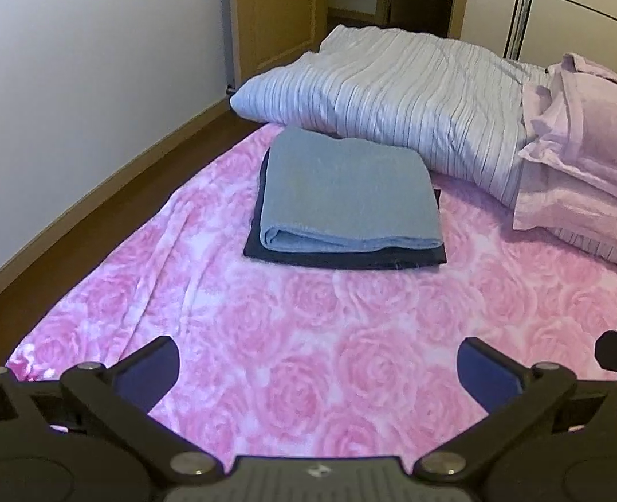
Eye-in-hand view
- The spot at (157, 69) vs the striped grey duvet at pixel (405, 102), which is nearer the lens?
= striped grey duvet at pixel (405, 102)
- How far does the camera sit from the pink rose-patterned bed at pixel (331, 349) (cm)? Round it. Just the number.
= 61
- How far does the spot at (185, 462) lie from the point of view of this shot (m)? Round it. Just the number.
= 0.07
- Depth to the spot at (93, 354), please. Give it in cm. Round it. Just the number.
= 56
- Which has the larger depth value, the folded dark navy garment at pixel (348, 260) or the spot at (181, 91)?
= spot at (181, 91)
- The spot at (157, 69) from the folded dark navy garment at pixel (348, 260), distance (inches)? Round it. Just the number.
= 51
